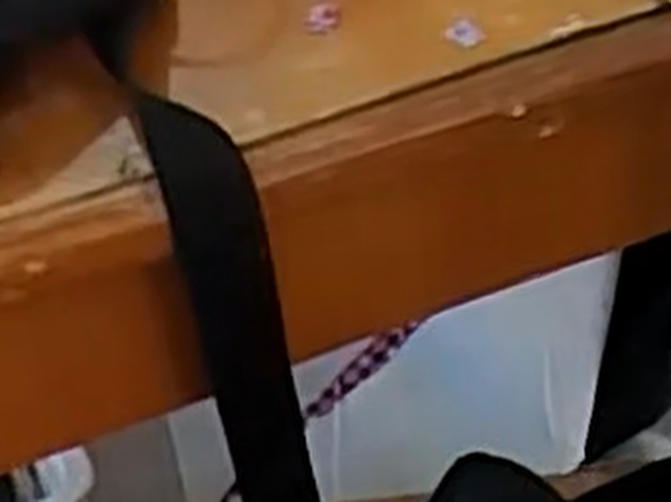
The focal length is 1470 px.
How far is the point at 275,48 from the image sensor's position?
0.552 metres

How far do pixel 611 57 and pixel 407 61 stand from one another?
77 mm

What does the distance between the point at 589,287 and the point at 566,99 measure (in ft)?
1.659

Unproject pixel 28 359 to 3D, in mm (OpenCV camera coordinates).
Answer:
(-106, 38, 521)

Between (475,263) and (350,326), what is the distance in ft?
0.184

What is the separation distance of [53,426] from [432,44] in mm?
199

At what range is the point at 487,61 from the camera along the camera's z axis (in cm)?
53.1

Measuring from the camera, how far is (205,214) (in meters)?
0.521

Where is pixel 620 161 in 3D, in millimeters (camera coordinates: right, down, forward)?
(113, -35, 573)

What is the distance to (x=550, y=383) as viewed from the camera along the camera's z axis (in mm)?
1041

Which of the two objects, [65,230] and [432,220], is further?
[432,220]

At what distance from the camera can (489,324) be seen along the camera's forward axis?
41.07 inches

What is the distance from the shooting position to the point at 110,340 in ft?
1.746

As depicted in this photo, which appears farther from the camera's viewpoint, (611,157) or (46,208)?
(611,157)

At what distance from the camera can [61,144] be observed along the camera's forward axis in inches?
20.23

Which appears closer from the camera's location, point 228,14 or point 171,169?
point 171,169

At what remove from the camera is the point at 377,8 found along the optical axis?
0.566 m

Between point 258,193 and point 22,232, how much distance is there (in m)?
0.079

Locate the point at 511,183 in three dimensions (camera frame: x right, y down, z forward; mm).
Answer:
(67, -26, 556)

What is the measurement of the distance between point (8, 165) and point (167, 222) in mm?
56

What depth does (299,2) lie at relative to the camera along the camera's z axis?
56.8cm
